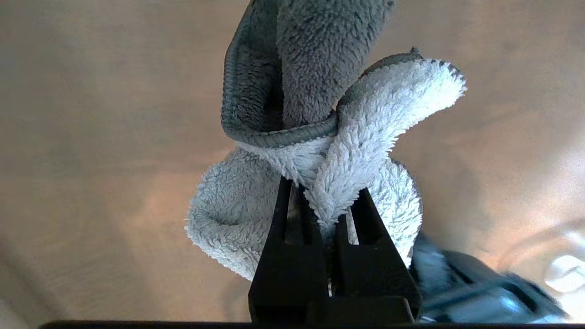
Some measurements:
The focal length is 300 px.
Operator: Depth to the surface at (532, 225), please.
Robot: 755 millimeters.
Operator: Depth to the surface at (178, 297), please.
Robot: 531 millimeters.
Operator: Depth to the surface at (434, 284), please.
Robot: 479 millimeters.
